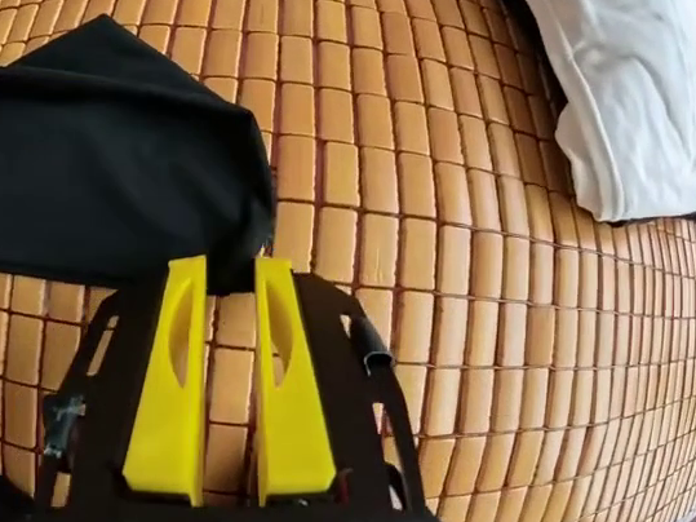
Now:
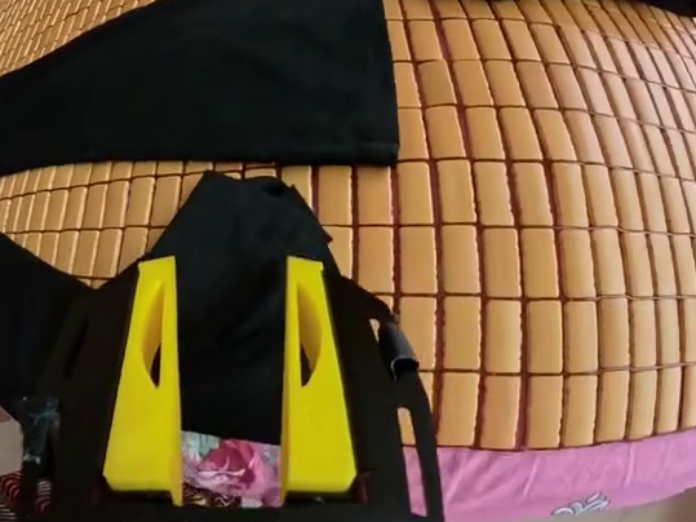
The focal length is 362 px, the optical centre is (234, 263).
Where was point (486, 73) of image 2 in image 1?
[577, 324]
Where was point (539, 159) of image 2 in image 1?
[587, 421]
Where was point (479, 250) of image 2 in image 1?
[527, 504]
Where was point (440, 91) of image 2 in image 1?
[543, 348]
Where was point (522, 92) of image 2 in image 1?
[595, 349]
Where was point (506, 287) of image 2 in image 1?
out of view
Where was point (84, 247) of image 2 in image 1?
hidden
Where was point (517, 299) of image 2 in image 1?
out of view
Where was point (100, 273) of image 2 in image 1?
out of view
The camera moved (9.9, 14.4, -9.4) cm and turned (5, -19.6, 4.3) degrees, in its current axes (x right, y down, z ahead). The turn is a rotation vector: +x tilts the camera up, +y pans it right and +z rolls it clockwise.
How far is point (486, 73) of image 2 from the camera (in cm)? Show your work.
In image 1: (577, 324)
Lens distortion: too large to triangulate
Depth by eye ~ 16.9 cm
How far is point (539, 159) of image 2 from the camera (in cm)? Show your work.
In image 1: (587, 421)
Lens distortion: too large to triangulate
Depth by eye ~ 14.8 cm
